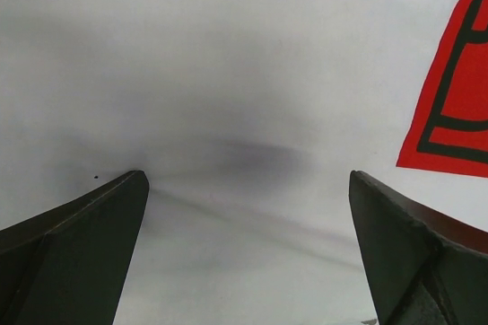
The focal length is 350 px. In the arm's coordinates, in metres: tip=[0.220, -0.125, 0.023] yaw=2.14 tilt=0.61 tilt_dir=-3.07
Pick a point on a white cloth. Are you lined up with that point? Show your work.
White cloth: at (236, 50)
Going straight down, the gripper lands at: (235, 162)
Offset right in the image: about 0.001 m
Offset up in the image: about 0.052 m
Image right, in the arm's axes = (cos(yaw), sin(yaw)) = (cos(2.14), sin(2.14)) = (-0.539, 0.842)
Image up, in the arm's axes = (-sin(yaw), cos(yaw)) = (-0.842, -0.539)
Move = offset right * image right + offset up * image up = 0.001 * (-0.539, 0.842) + 0.052 * (-0.842, -0.539) = (-0.044, -0.027) m
Goal = tip + move = (0.220, -0.125) + (-0.044, -0.027) = (0.176, -0.152) m
Length of the move = sqrt((-0.044)^2 + (-0.027)^2) = 0.052 m
Lined up (within 0.02 m)? 0.052 >= 0.02, so no
